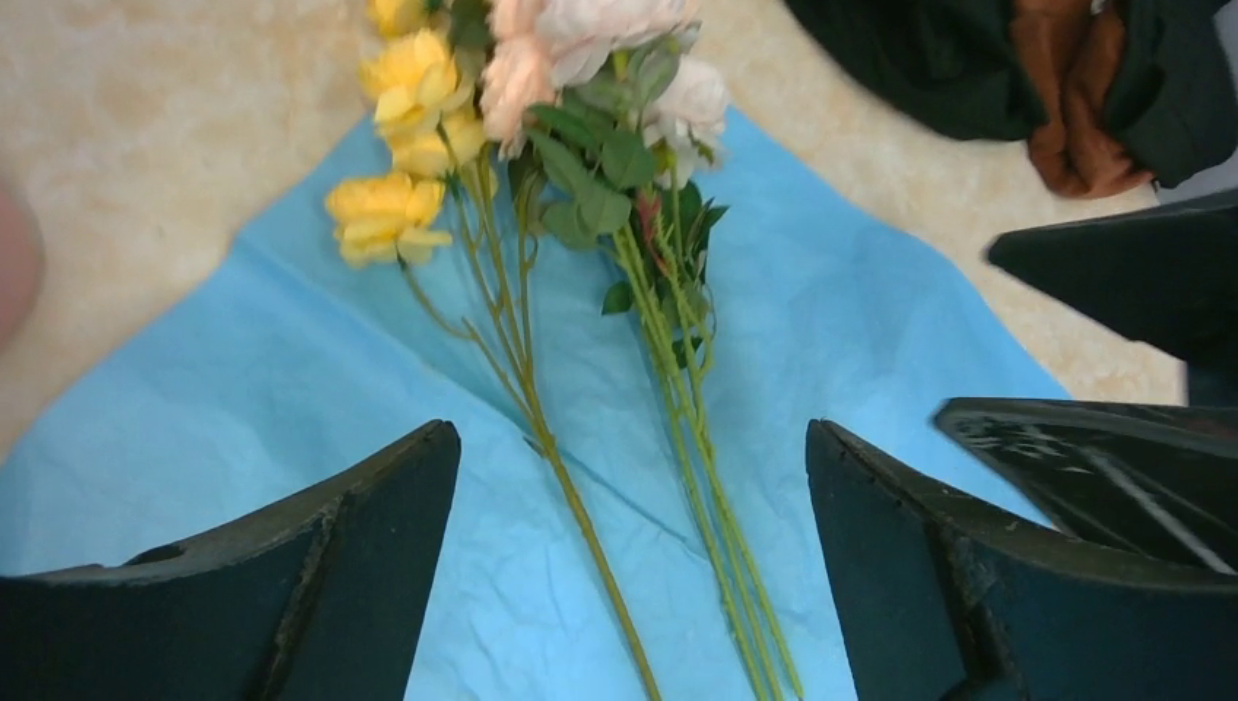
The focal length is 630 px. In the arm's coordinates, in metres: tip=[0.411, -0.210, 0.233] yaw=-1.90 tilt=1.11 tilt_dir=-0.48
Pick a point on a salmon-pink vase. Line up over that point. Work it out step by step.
Salmon-pink vase: at (19, 234)
Going straight down, the gripper lands at: (512, 464)
Gap right in the image: about -0.234 m
Gap up in the image: about 0.101 m
Image right, in the arm's axes = (cos(yaw), sin(yaw)) = (cos(-1.90), sin(-1.90)) = (-0.323, -0.946)
Image up, in the arm's axes = (-sin(yaw), cos(yaw)) = (0.946, -0.323)
Move = gap right * image right + gap up * image up = -0.234 * (-0.323, -0.946) + 0.101 * (0.946, -0.323) = (0.171, 0.189) m
New position = tip + move = (0.411, -0.210) + (0.171, 0.189) = (0.582, -0.021) m
Distance to move = sqrt(0.171^2 + 0.189^2) = 0.255 m
Lined up to begin with (within 0.02 m)? 0.255 >= 0.02, so no
